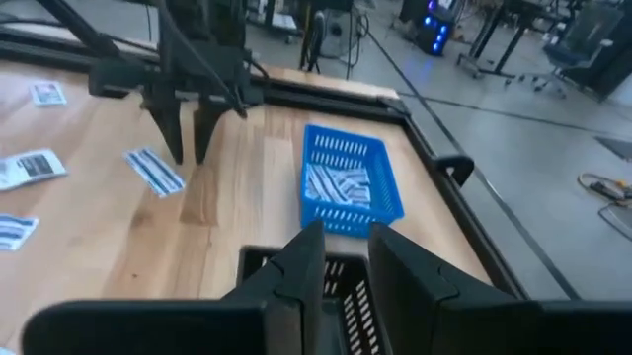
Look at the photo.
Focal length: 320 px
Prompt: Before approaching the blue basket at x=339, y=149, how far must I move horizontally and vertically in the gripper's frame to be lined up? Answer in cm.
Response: Right by 2.1 centimetres; down by 6.7 centimetres

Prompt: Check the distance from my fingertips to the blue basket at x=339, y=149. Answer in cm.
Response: 35.4 centimetres

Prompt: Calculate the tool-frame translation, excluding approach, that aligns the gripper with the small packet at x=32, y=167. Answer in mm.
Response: Left by 311 millimetres; down by 52 millimetres

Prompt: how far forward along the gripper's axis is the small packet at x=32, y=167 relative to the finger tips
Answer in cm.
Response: 22.2 centimetres

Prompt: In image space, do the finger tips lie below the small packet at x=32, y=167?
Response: Yes

